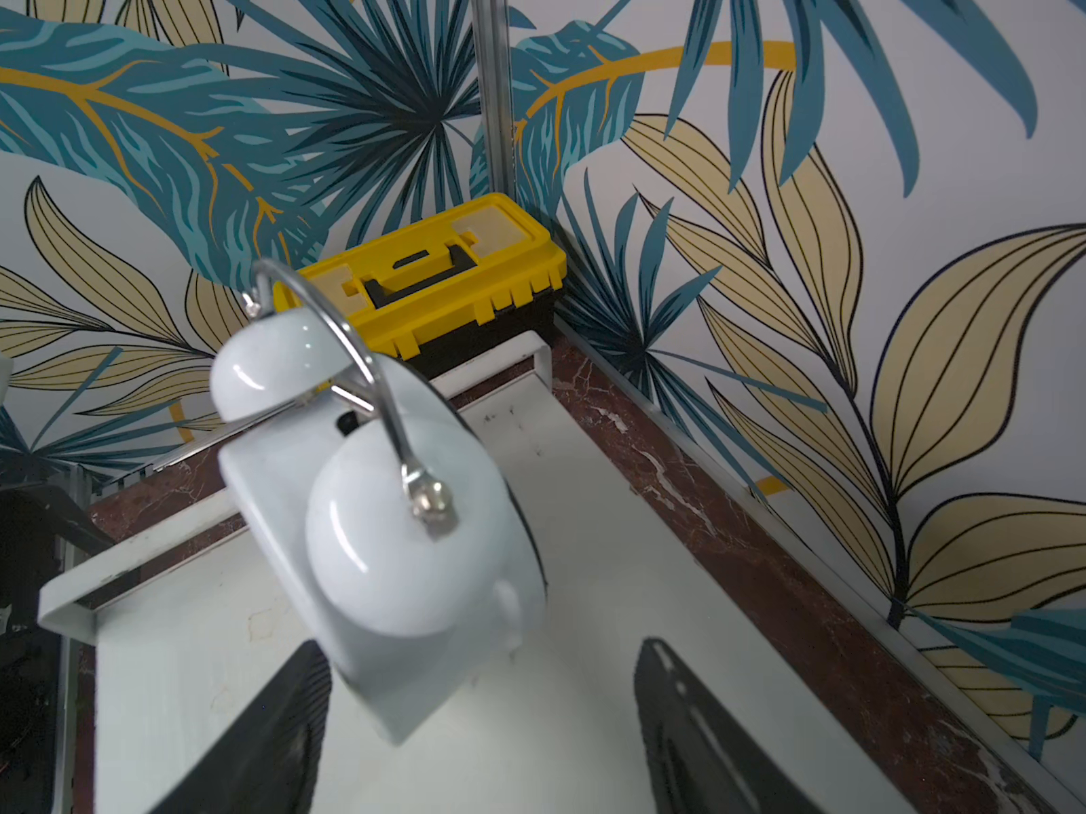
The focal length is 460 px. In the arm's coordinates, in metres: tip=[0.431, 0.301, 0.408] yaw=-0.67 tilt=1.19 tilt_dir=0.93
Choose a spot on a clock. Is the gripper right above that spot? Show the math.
Clock: at (394, 536)
Spot straight below the gripper: (493, 717)
Error right in the picture ≈ -0.014 m
Error up in the picture ≈ 0.012 m
Picture right, in the arm's axes = (cos(yaw), sin(yaw)) = (cos(-0.67), sin(-0.67)) = (0.784, -0.621)
Picture up, in the arm's axes = (-sin(yaw), cos(yaw)) = (0.621, 0.784)
Move = error right × picture right + error up × picture up = -0.014 × (0.784, -0.621) + 0.012 × (0.621, 0.784) = (-0.004, 0.018) m
Goal = tip + move = (0.431, 0.301) + (-0.004, 0.018) = (0.427, 0.319) m
Length of the move = √((-0.004)² + 0.018²) = 0.018 m
Lined up (within 0.02 m)? 0.018 < 0.02, so yes
